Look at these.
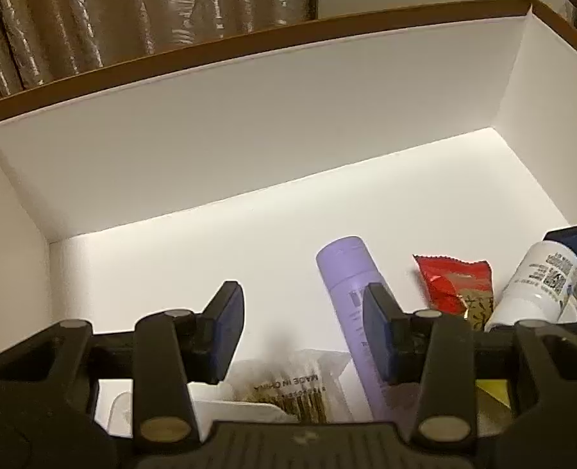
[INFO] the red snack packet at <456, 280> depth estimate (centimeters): 24.0
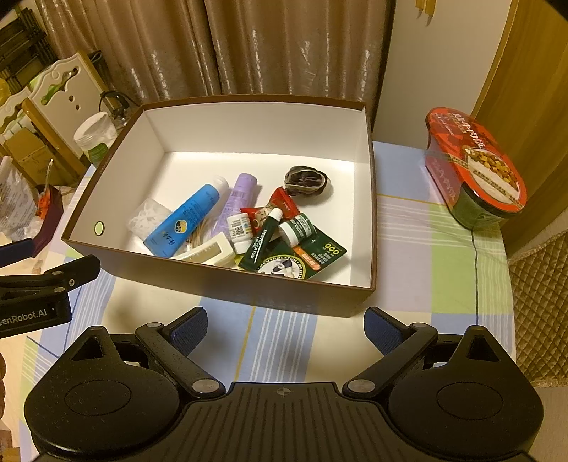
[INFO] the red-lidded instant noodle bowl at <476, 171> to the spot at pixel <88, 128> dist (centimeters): 63.4
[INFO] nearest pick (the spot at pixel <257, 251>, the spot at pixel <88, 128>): spot at pixel <257, 251>
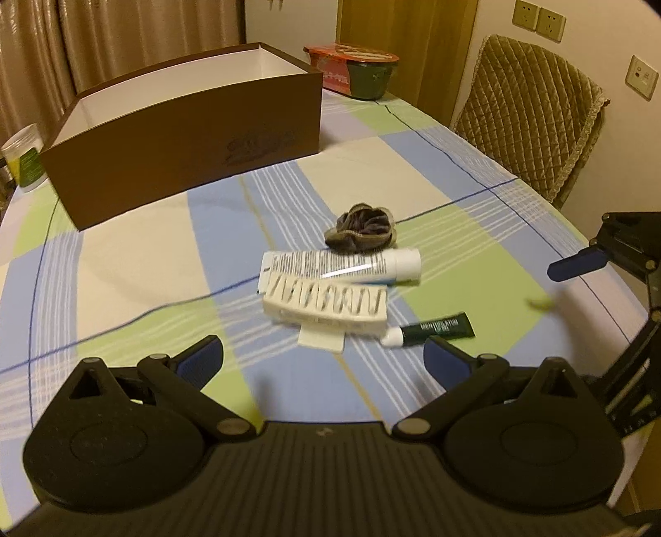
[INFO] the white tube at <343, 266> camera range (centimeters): 25.5
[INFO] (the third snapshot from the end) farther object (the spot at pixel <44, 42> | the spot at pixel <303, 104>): spot at pixel <44, 42>
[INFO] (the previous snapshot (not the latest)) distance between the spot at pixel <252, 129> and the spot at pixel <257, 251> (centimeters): 18.9
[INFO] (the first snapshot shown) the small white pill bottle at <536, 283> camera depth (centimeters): 17.1
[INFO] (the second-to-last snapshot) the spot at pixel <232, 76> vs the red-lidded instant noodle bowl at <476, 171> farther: spot at pixel <232, 76>
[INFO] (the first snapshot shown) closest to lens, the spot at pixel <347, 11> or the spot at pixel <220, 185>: spot at pixel <220, 185>
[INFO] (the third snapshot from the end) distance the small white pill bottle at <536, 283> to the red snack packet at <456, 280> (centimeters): 7.0
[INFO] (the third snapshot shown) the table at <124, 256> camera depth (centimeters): 27.4
